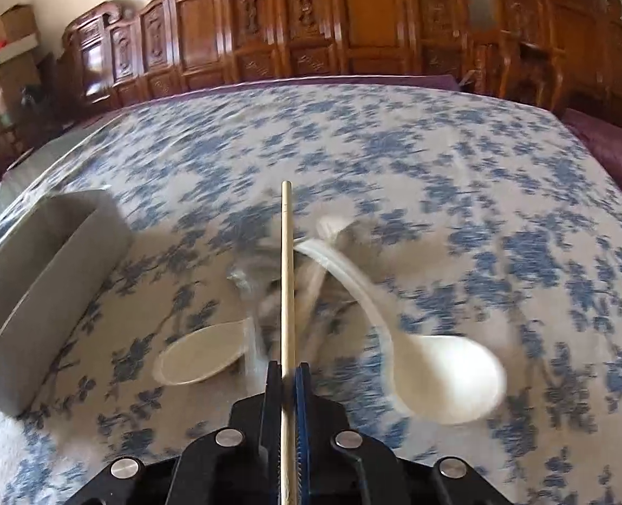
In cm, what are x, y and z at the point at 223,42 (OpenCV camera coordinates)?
(-33.6, -88.4, 115.0)

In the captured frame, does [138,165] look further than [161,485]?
Yes

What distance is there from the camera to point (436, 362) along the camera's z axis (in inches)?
6.46

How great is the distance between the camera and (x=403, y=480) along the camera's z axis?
0.059 meters

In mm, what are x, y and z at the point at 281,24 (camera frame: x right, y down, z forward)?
(-95, -892, 1067)

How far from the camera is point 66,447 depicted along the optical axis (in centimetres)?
13.5

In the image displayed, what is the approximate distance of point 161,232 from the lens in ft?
0.923

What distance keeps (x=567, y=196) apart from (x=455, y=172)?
0.130 metres

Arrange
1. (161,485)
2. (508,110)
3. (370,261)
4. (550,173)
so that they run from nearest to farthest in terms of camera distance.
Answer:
(161,485) → (370,261) → (550,173) → (508,110)

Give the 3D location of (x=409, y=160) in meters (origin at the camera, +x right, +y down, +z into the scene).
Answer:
(0.103, -0.097, 0.329)

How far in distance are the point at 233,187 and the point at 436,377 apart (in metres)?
0.255

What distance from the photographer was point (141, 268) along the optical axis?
24.7cm

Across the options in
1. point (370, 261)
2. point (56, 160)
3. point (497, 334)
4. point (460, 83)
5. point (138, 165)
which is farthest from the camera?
point (460, 83)

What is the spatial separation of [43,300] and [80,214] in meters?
0.144

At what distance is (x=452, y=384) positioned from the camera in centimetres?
14.8

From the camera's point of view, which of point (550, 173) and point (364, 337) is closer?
point (364, 337)

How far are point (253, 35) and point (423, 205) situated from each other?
4.022 feet

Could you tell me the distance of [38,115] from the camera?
1271 mm

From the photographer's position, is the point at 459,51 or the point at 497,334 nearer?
the point at 497,334

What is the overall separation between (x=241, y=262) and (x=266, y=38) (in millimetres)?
1229

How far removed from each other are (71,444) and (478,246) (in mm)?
308

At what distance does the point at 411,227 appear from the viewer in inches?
9.79

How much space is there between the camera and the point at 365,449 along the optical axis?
7.1 centimetres
